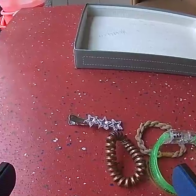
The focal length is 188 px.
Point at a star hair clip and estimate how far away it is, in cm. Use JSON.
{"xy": [97, 122], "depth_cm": 21.4}
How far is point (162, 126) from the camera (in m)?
0.215
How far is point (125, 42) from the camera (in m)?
0.331
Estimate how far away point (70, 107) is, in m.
0.239
